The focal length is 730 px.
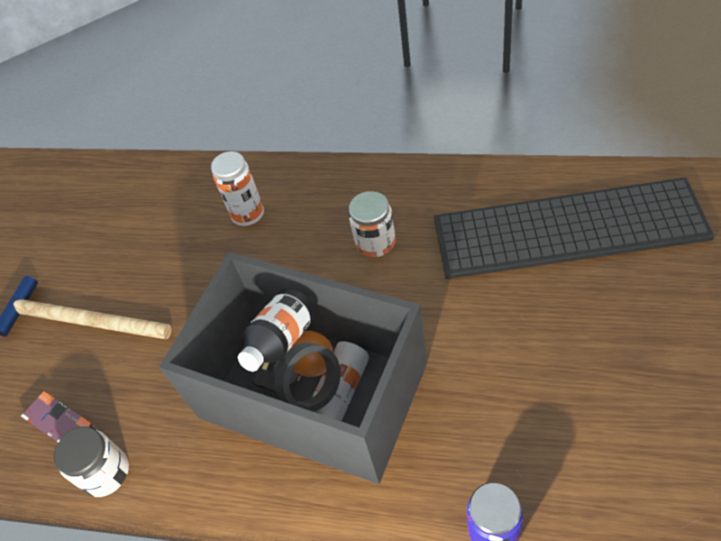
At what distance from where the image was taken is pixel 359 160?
1.379 m

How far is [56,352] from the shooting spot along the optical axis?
1217mm

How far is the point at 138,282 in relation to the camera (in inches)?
50.36

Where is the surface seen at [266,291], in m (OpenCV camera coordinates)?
(-0.143, 0.032, 1.108)

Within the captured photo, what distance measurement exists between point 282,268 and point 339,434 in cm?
26.3

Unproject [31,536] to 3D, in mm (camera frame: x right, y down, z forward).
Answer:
(-878, 710, 1939)

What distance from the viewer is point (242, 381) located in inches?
44.70

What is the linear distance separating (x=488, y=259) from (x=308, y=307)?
0.336m

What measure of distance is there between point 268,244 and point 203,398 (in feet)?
1.178

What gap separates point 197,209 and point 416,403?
22.48 inches

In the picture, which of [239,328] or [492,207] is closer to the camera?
[239,328]

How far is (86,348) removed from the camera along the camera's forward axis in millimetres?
1213

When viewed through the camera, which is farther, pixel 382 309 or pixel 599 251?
pixel 599 251

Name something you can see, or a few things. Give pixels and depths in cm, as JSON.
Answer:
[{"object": "keyboard", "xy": [570, 228], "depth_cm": 120.6}, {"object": "jar", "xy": [371, 224], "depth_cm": 116.8}, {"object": "hammer", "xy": [72, 315], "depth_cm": 122.6}]

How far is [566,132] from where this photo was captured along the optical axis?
2515 mm

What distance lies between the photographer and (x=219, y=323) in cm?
107.9

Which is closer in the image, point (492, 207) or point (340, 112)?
point (492, 207)

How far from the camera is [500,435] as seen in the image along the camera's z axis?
40.74 inches
